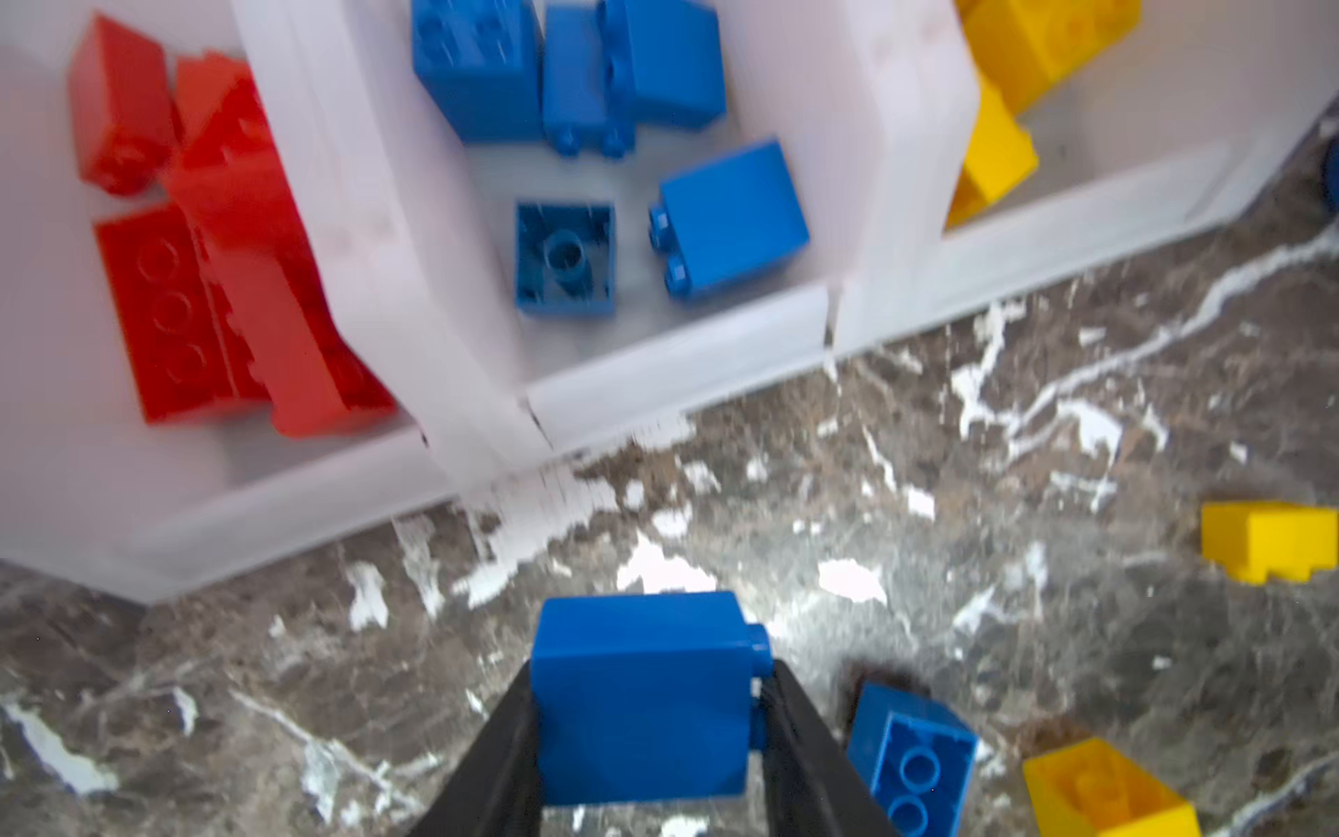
further back: the blue brick at x=476, y=39 or the blue lego at x=644, y=667: blue brick
the yellow brick at x=1095, y=794 depth estimate (inches): 6.4
the blue lego at x=644, y=667 measured width (inches): 1.5
